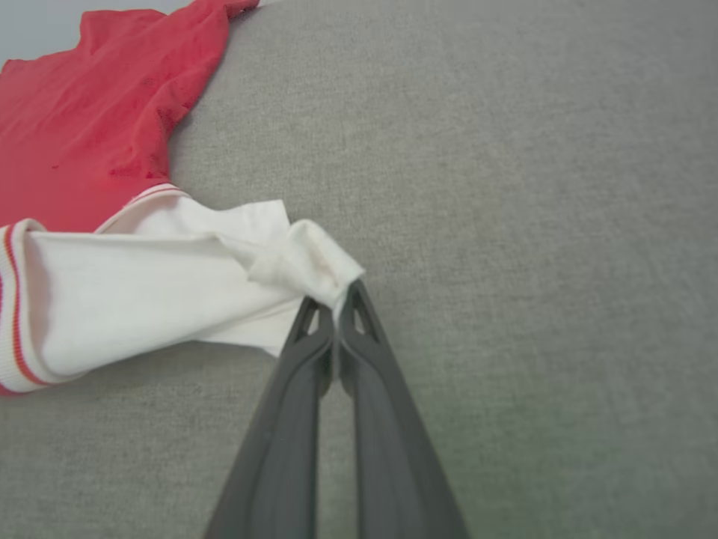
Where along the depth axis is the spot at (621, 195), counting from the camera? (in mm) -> 158 mm
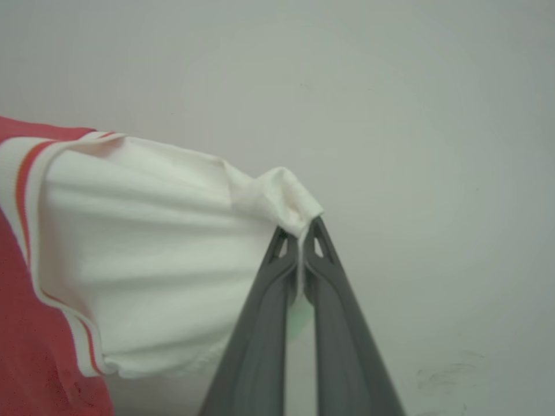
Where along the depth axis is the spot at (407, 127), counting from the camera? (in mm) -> 286 mm
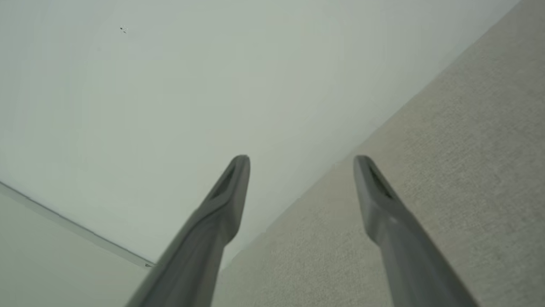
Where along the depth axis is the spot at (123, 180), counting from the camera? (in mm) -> 878 mm
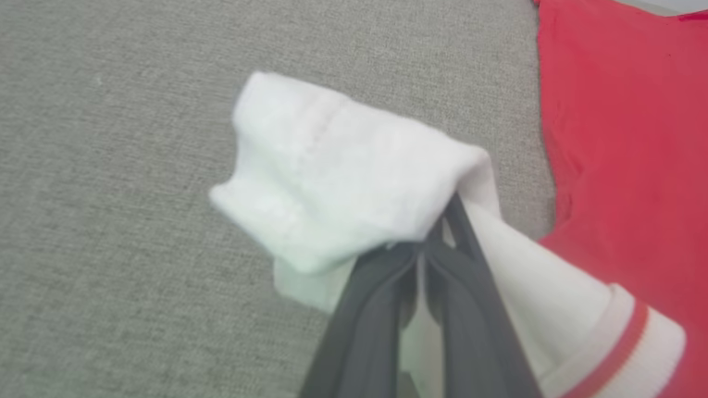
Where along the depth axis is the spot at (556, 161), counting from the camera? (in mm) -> 185 mm
